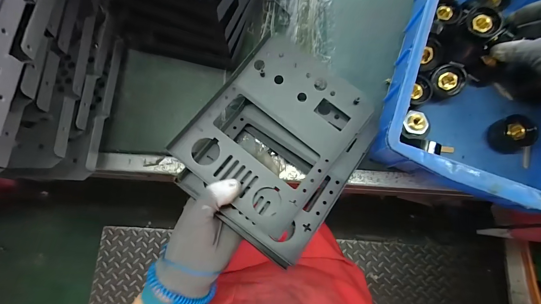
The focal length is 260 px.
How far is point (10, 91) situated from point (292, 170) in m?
0.269

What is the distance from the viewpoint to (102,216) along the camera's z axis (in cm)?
115.4

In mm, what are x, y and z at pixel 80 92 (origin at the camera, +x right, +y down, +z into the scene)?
(-209, -65, 289)

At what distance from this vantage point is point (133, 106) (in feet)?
1.118

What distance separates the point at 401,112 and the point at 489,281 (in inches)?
41.81

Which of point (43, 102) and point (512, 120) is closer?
point (43, 102)

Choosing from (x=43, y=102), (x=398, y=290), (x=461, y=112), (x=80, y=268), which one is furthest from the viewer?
(x=80, y=268)

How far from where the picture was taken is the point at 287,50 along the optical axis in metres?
0.312

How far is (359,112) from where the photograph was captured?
29.9cm

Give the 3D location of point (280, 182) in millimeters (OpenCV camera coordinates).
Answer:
(11, 33, 285)

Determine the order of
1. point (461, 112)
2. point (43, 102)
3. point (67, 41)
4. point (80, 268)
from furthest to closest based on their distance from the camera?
point (80, 268), point (461, 112), point (67, 41), point (43, 102)

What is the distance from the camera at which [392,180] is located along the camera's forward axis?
32.3 centimetres

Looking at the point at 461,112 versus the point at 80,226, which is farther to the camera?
the point at 80,226

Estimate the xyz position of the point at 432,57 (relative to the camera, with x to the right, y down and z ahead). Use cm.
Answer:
(19.8, -11.6, 32.0)

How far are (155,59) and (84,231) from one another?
111.2 cm

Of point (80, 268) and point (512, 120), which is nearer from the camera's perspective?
point (512, 120)

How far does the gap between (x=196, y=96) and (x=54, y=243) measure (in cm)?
117.8

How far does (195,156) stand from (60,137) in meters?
0.130

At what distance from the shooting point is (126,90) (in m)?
0.344

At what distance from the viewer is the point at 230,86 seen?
1.001 feet

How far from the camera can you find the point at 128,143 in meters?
0.330

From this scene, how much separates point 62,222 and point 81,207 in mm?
89

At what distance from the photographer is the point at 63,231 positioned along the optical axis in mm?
1103
